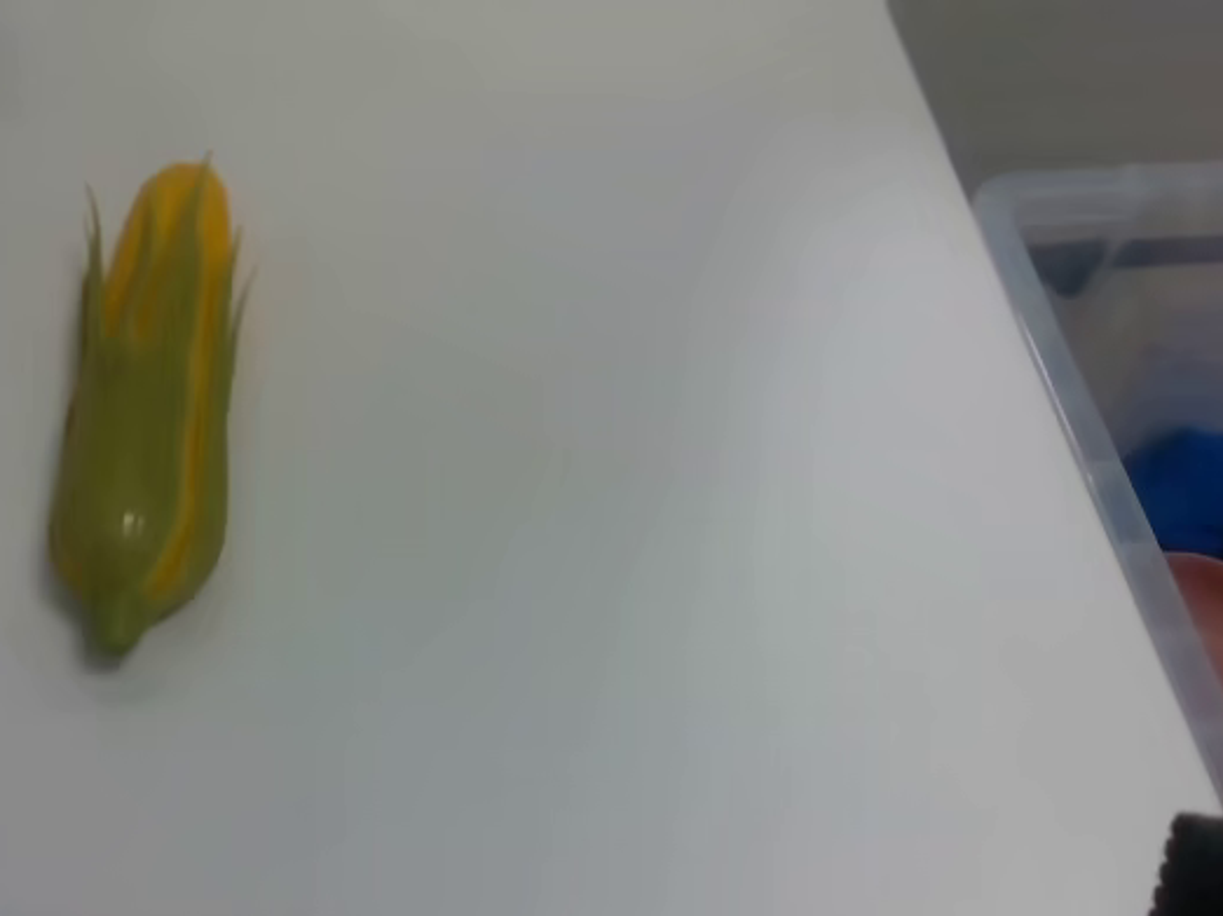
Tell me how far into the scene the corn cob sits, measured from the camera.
Somewhere near 41.4 cm.

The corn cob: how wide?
4.7 cm or so.

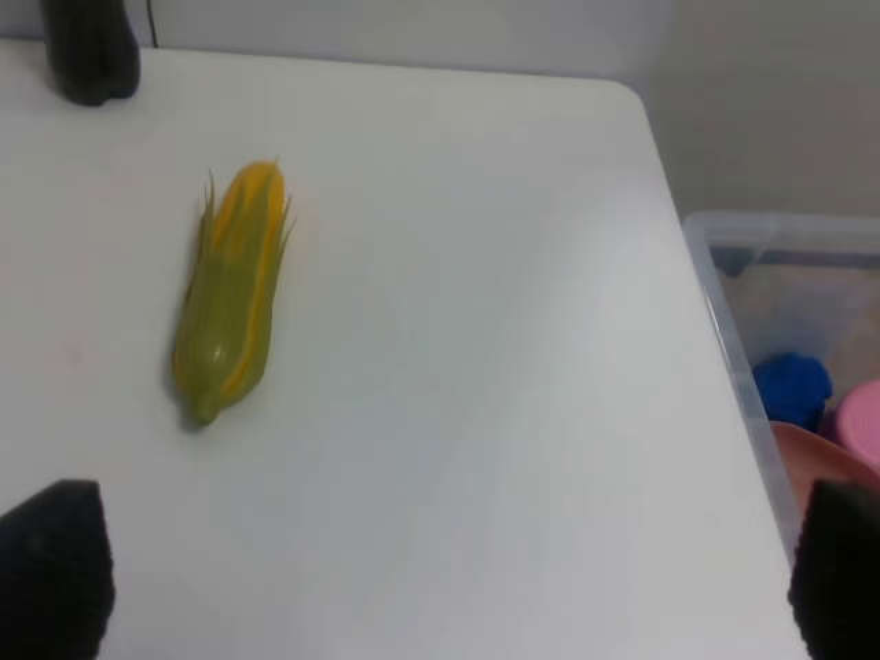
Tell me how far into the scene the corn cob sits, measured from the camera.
Somewhere near 46.0 cm.

